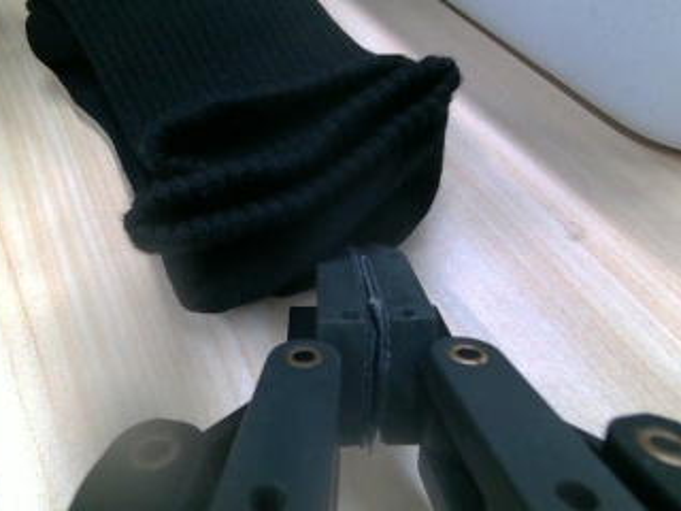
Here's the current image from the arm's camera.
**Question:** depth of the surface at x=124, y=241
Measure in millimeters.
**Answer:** ~128 millimeters

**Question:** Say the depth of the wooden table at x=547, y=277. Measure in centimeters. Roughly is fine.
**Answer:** ~12 centimeters

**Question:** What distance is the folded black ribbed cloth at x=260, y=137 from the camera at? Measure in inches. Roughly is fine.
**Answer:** ~4 inches

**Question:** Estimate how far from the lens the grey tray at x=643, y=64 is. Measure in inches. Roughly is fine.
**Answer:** ~5 inches

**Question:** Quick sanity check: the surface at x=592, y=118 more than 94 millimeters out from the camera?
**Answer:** yes

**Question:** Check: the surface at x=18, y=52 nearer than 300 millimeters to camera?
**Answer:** yes

